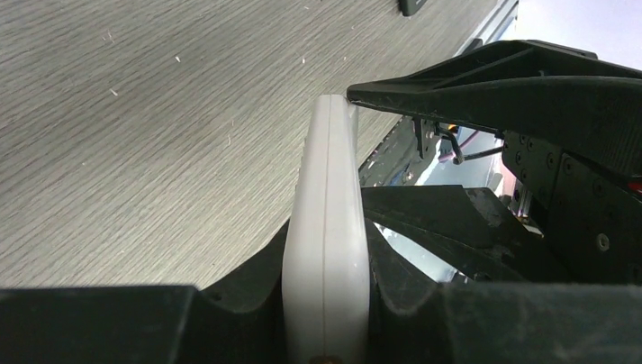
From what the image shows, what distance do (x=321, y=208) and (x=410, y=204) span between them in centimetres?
10.4

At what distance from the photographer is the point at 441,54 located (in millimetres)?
448

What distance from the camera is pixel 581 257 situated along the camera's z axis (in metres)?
0.13

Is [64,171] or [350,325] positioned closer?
[350,325]

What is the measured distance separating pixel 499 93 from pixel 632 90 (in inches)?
1.55

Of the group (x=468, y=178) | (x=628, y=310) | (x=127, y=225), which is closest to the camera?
(x=628, y=310)

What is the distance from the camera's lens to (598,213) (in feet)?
0.40

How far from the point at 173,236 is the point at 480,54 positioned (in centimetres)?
18.2

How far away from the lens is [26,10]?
138mm

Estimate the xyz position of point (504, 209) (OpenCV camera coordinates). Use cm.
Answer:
(8.5, 1.3, 17.7)

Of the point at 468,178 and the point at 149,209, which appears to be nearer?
the point at 149,209

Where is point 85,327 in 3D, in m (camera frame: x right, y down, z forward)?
(-0.020, 0.012, 0.033)

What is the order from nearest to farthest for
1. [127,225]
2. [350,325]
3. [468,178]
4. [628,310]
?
[628,310] < [350,325] < [127,225] < [468,178]

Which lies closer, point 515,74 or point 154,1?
point 515,74

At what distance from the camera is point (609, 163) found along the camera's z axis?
99 mm

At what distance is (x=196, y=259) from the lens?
0.24m

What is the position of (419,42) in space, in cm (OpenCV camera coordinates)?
(10.2, -14.4, 39.4)

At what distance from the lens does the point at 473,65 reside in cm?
16.9

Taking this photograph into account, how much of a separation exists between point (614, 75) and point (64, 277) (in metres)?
0.22

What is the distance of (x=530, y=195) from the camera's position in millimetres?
173

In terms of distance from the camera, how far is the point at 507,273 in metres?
0.14

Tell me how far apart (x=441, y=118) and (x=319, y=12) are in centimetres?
15.3

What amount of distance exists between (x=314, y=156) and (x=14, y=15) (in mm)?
118
